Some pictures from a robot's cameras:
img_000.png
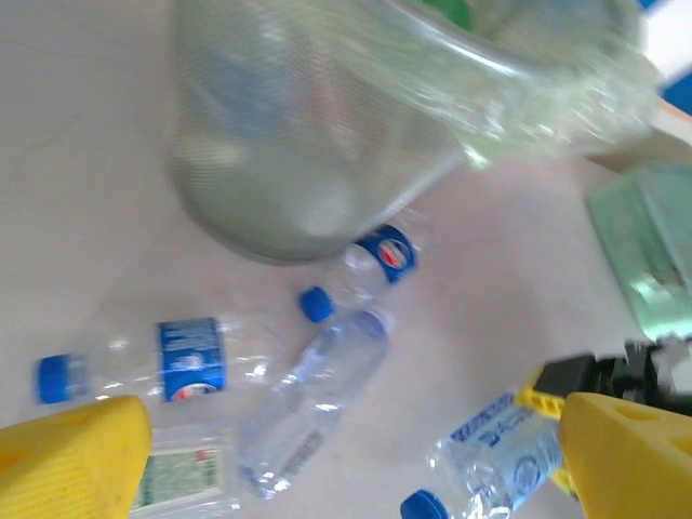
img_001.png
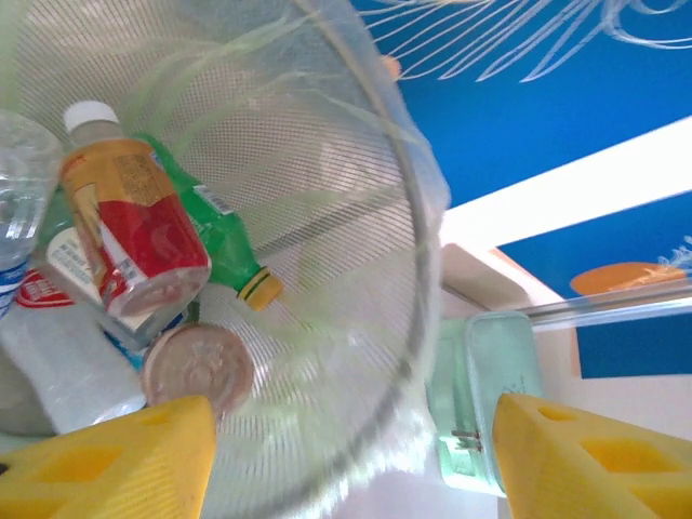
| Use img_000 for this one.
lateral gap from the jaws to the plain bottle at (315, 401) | 1.2 in left |
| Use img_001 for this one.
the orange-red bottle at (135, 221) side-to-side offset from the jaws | 4.6 in left |
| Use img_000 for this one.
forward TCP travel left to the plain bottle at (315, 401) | 8.1 in |
